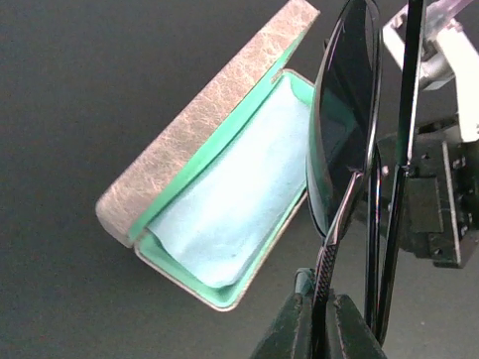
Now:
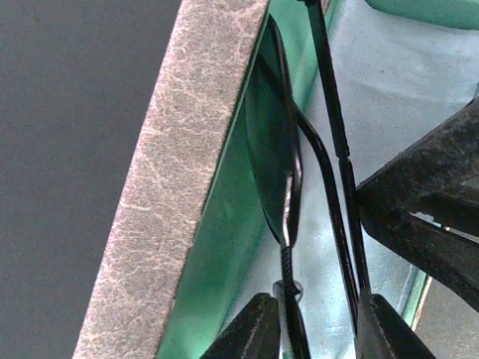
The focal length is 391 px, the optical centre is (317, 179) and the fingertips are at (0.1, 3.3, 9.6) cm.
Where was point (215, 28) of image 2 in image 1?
[259, 55]
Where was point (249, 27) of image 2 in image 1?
[271, 61]
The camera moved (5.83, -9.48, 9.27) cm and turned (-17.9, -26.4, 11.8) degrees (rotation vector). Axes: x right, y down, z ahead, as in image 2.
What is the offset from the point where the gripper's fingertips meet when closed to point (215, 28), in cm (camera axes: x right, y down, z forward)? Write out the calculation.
Match in image 1: (259, 55)
Lens distortion: small
Without the rotation = (259, 55) rotated by (17.9, 26.4, -11.8) degrees = (405, -109)
Shift in x = 405 - 215 = 190 px
Pixels from centre = 405 - 317 = 88 px
Depth = (focal length · move right - pixels from centre · move ahead) / shift = (391 · 5.83 - 88 · 9.27) / 190 = (2279.53 - 815.76) / 190 = 1463.77 / 190 = 7.7 cm
Right of the camera = (x - centre x) · depth / focal length = (215 - 317) · 7.7 / 391 = -2.0 cm
Down from the camera = (y - centre y) · depth / focal length = (28 - 179) · 7.7 / 391 = -3.0 cm
From the fingertips = (right, down, depth) - fingertips = (-2.0, -3.0, 7.7) - (0.1, 3.3, 9.6) = (-2.1, -6.3, -1.9) cm
Would closing now pinch that exact spot? no
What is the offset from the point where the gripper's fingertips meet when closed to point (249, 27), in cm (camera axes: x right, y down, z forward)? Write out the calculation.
Match in image 1: (271, 61)
Lens distortion: small
Without the rotation = (271, 61) rotated by (17.9, 26.4, -11.8) degrees = (421, -107)
Shift in x = 421 - 249 = 172 px
Pixels from centre = 421 - 317 = 104 px
Depth = (focal length · move right - pixels from centre · move ahead) / shift = (391 · 5.83 - 104 · 9.27) / 172 = (2279.53 - 964.08) / 172 = 1315.45 / 172 = 7.6 cm
Right of the camera = (x - centre x) · depth / focal length = (249 - 317) · 7.6 / 391 = -1.3 cm
Down from the camera = (y - centre y) · depth / focal length = (27 - 179) · 7.6 / 391 = -3.0 cm
From the fingertips = (right, down, depth) - fingertips = (-1.3, -3.0, 7.6) - (0.1, 3.3, 9.6) = (-1.4, -6.3, -2.0) cm
Would closing now pinch that exact spot? no
